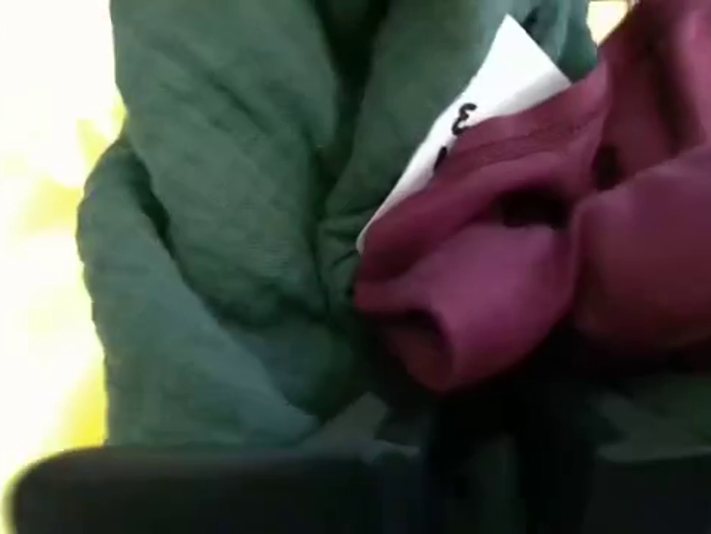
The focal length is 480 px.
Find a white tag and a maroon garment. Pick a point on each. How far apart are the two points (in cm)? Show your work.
White tag: pixel (517, 79), depth ≈ 9.4 cm
Maroon garment: pixel (662, 208), depth ≈ 8.1 cm
Gap in the image plane ≈ 3.5 cm
Depth gap = 9.4 − 8.1 = 1.3 cm
Total distance = √(gap in the image plane² + depth gap²) = √(3.5² + 1.3²) = 3.7 cm
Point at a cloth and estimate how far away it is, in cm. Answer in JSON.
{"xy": [288, 94], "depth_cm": 9.5}
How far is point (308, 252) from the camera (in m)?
0.096
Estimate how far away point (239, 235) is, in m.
0.090
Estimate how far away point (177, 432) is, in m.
0.083
